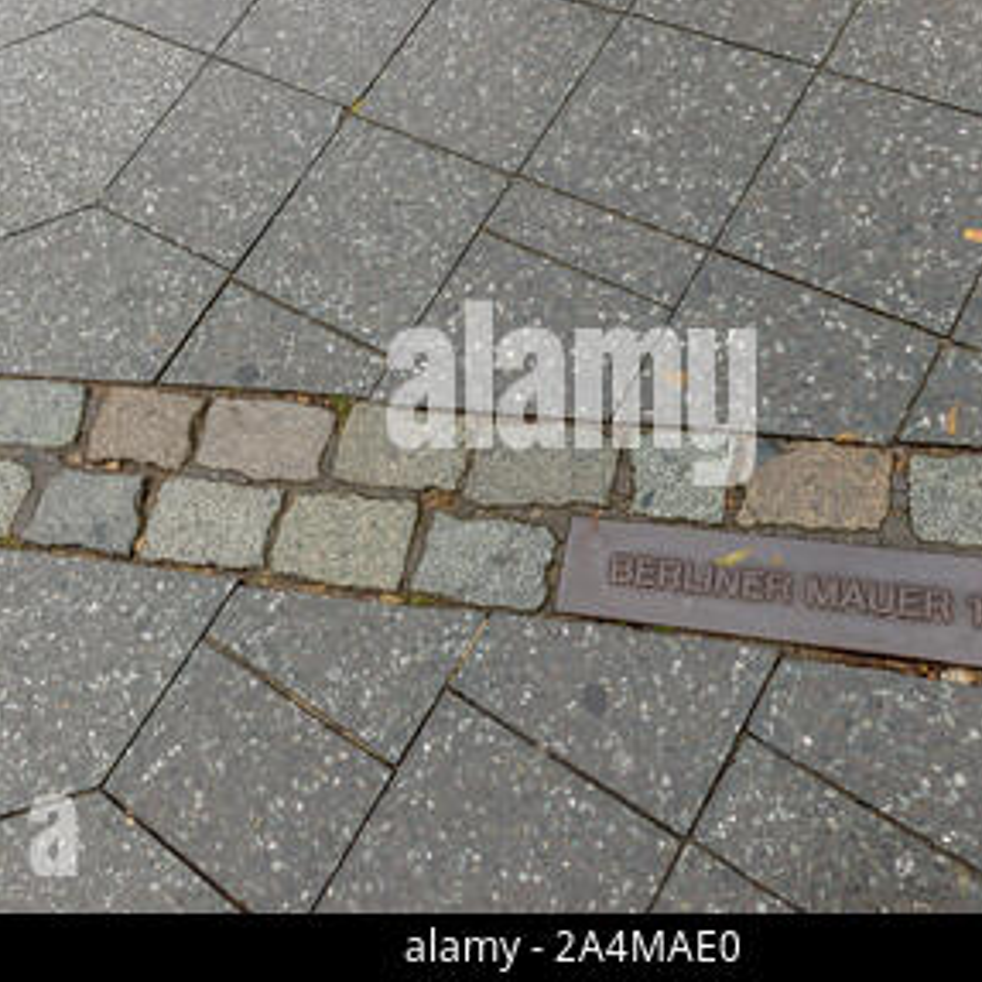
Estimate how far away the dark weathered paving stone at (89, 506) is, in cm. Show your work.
Endpoints: (22, 531), (136, 531)
True size ≈ 28.9 cm
Size in pixels = 136 - 22 = 114 px
Focal length ≈ 1090 px
Depth = focal length * true size / size in pixels = 1090 * 28.9 / 114 = 276.3 cm
